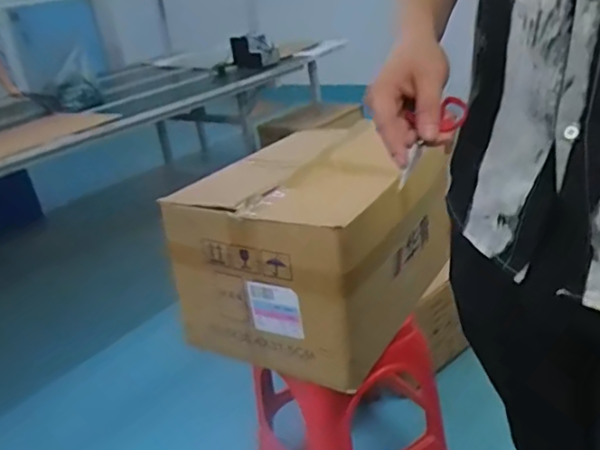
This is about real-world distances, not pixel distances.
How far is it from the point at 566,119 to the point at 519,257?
0.145m

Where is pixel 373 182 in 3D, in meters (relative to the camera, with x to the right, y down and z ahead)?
(0.137, -0.080, 1.040)

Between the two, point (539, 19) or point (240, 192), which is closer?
point (539, 19)

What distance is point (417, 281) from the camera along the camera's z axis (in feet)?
3.671

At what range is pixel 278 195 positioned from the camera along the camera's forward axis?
3.157 ft

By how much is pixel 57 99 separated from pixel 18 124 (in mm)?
156

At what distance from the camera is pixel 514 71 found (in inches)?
21.06

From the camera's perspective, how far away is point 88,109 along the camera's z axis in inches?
79.17

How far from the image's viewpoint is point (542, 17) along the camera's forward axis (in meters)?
0.495

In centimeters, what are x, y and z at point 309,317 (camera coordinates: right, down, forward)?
(1.6, 15.2, 92.1)

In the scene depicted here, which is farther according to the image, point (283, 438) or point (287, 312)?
point (283, 438)

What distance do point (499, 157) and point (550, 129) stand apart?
0.071m

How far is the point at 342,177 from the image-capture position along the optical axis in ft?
3.338

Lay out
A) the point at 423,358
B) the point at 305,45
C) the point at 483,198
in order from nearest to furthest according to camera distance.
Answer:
the point at 483,198
the point at 423,358
the point at 305,45

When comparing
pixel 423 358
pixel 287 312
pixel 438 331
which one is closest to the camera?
pixel 287 312

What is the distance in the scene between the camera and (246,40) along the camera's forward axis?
2.345m

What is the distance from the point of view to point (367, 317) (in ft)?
3.100

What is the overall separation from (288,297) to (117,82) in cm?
142.9

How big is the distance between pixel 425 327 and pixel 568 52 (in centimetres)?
104.9

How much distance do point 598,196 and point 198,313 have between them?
0.758m

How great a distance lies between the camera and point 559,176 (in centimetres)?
50.8

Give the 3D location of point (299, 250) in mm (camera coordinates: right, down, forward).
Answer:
(-1, 40, 875)

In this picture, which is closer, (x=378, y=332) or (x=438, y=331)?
(x=378, y=332)
